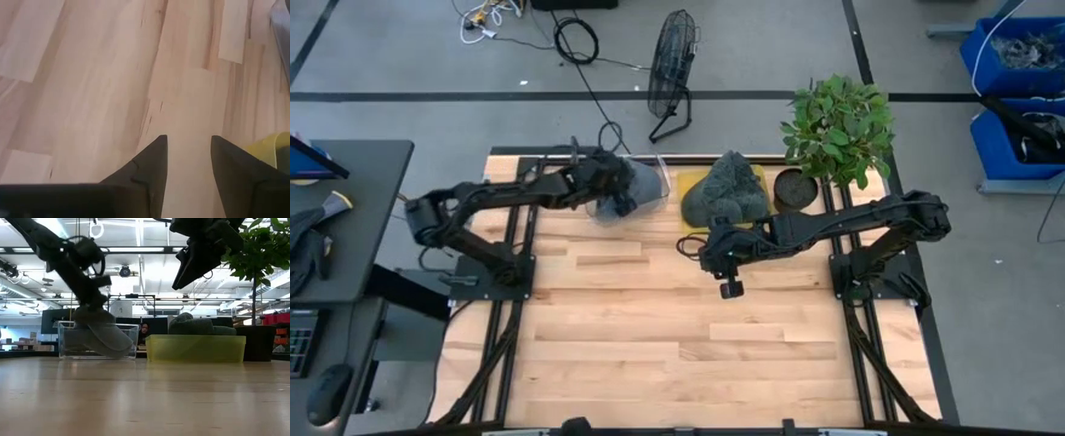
need the TCP aimed at the yellow bin at x=265, y=148, camera frame up or down? Tell me briefly.
In the picture, down.
Give the along-axis distance from the fingertip plane to the yellow bin at x=265, y=148. Tell me briefly.
About 0.104 m along the axis.
Align with the yellow bin at x=265, y=148: left or right? Tell me briefly.
Looks like right.
